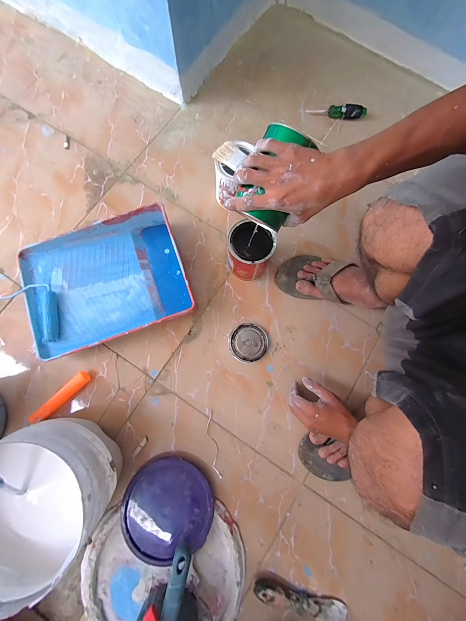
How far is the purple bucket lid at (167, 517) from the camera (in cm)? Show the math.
Opposite edges: (167, 455), (167, 566)
Physical size across the view ≈ 22.9 cm
Size in pixels = 566 - 455 = 111 px
Focal length ≈ 250 px
Distance from the camera = focal length · physical size / size in pixels = 250 · 22.9 / 111 = 51.6 cm
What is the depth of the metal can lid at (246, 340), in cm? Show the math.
Opposite edges: (228, 342), (269, 342)
Physical size across the view ≈ 10.0 cm
Size in pixels = 269 - 228 = 41 px
Distance from the camera = focal length · physical size / size in pixels = 250 · 10.0 / 41 = 61.0 cm
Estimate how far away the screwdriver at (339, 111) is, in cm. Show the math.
Opposite edges: (305, 111), (366, 111)
Physical size across the view ≈ 18.1 cm
Size in pixels = 366 - 305 = 61 px
Distance from the camera = focal length · physical size / size in pixels = 250 · 18.1 / 61 = 74.2 cm
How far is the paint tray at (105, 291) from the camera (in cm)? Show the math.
Opposite edges: (26, 308), (179, 255)
Physical size across the view ≈ 38.2 cm
Size in pixels = √((179 - 26)² + (308 - 255)²) = 162 px
Distance from the camera = focal length · physical size / size in pixels = 250 · 38.2 / 162 = 59.0 cm
